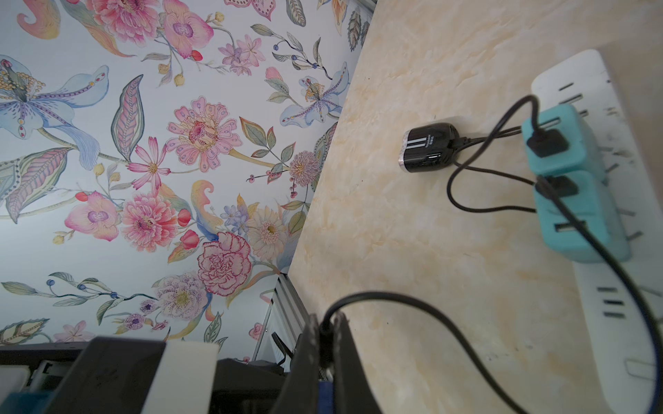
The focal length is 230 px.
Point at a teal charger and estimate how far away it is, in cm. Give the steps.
Position in the image: (581, 157)
Opposite edges: (564, 173), (571, 105)
Apparent size = √((571 - 564)² + (173 - 105)²) = 68 px
Actual size ≈ 4.1 cm
Distance = focal length · actual size / apparent size = 230 · 4.1 / 68 = 13.9 cm
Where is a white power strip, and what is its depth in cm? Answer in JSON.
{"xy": [576, 82], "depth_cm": 17.6}
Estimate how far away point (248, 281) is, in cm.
62.7
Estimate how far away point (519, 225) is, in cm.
20.2
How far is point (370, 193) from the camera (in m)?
0.40
